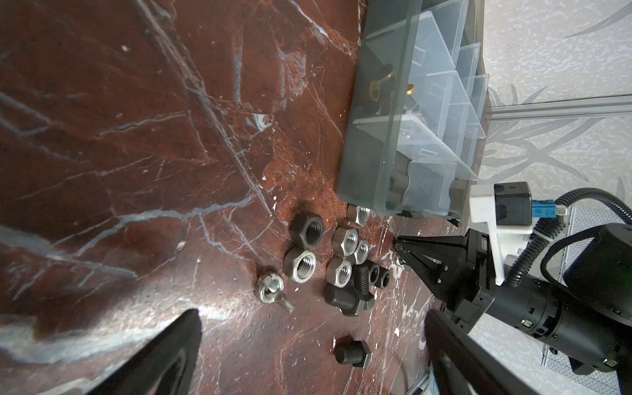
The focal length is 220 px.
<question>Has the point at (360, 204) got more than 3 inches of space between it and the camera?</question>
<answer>Yes</answer>
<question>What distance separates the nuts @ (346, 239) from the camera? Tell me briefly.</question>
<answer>The nuts @ (346, 239) are at a depth of 8.0 inches.</answer>
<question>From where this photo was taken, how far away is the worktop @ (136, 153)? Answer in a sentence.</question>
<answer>The range from the camera to the worktop @ (136, 153) is 3.8 inches.</answer>
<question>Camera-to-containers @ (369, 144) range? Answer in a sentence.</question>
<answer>The range from the camera to the containers @ (369, 144) is 6.8 inches.</answer>
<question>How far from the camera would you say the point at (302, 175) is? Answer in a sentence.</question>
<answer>Measured from the camera, the point at (302, 175) is 6.6 inches away.</answer>
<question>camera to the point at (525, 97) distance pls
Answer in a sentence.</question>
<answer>By my estimate, the point at (525, 97) is 24.9 inches from the camera.</answer>
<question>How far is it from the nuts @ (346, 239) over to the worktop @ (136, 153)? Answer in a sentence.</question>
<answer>In the real scene, the nuts @ (346, 239) and the worktop @ (136, 153) are separated by 6.3 inches, point to point.</answer>
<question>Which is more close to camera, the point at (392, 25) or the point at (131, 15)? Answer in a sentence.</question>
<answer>Depth-wise, of the point at (392, 25) and the point at (131, 15), the nearer is the point at (131, 15).</answer>
